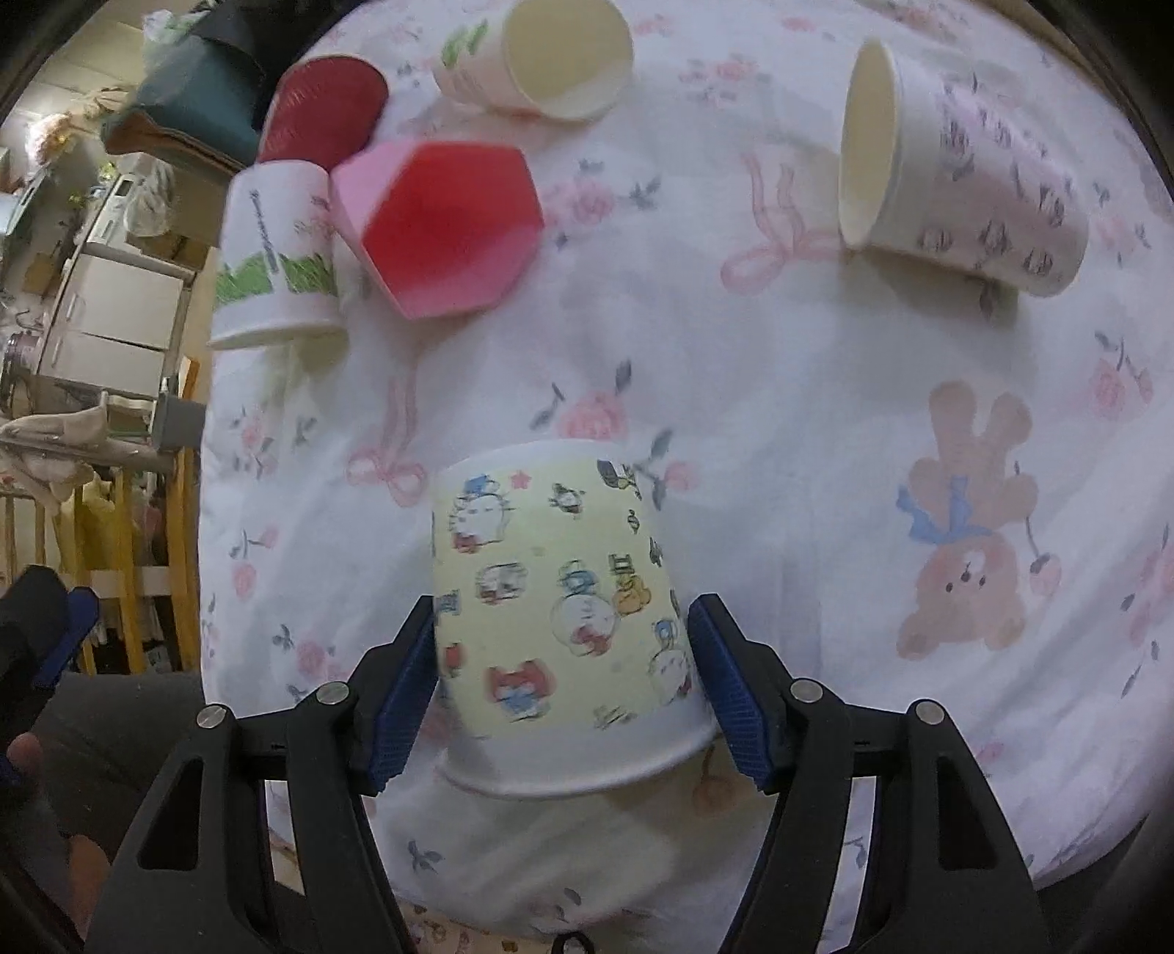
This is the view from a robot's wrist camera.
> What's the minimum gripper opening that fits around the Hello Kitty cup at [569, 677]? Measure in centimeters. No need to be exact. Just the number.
5
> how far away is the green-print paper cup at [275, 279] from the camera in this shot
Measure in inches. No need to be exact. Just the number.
6
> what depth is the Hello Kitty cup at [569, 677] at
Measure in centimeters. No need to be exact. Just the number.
8
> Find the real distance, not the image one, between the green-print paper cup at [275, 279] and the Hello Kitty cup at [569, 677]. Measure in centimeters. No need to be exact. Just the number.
18
